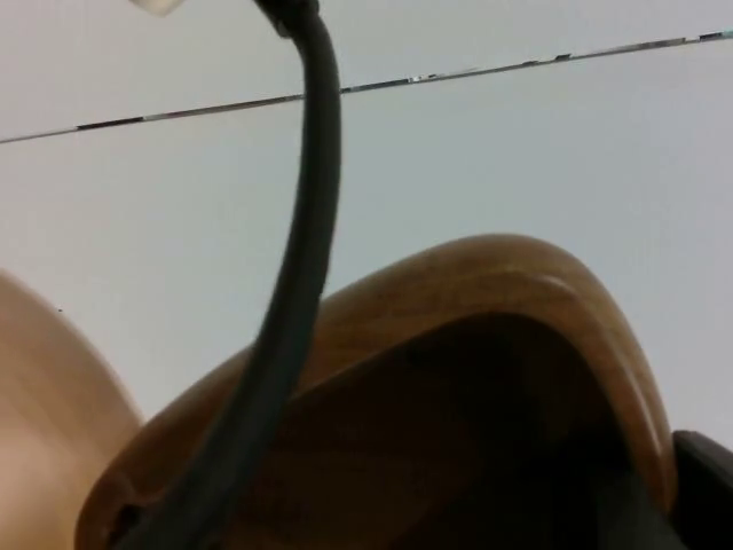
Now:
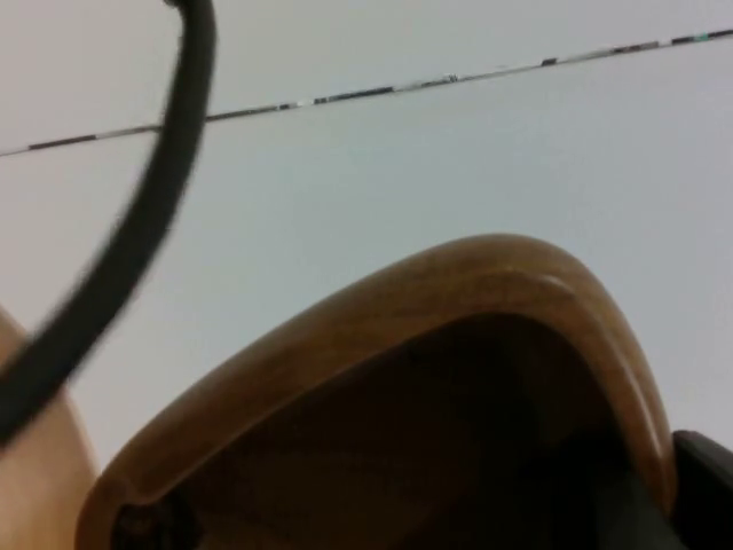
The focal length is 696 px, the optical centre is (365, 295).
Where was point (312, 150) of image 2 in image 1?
[356, 129]
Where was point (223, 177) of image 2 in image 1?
[267, 153]
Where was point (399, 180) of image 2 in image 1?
[442, 160]
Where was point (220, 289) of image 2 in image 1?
[260, 265]
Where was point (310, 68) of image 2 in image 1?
[358, 46]
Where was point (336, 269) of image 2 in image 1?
[376, 248]
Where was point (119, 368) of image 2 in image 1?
[159, 340]
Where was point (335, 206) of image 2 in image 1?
[377, 185]
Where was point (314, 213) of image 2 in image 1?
[356, 192]
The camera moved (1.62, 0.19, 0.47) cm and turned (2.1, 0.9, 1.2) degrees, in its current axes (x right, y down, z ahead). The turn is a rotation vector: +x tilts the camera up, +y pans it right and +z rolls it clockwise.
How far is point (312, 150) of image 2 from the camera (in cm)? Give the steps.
Match in image 1: (356, 129)
Lens distortion: small
Corrected for the turn = (356, 129) rotated by (-2.1, -0.9, -1.2) degrees = (342, 156)
Disparity in x = 342 - 312 = 30 px
Pixels from centre = 342 - 365 = -23 px
Depth = (focal length × move right - pixels from centre × move ahead) / disparity = (696 × 1.62 - (-23) × 0.47) / 30 = (1127.52 - (-10.81)) / 30 = 1138.33 / 30 = 37.9 cm
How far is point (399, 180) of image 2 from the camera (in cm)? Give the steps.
Match in image 1: (442, 160)
Lens distortion: small
Corrected for the turn = (442, 160) rotated by (-2.1, -0.9, -1.2) degrees = (428, 185)
Disparity in x = 428 - 399 = 29 px
Pixels from centre = 428 - 365 = 63 px
Depth = (focal length × move right - pixels from centre × move ahead) / disparity = (696 × 1.62 - 63 × 0.47) / 29 = (1127.52 - 29.61) / 29 = 1097.91 / 29 = 37.9 cm
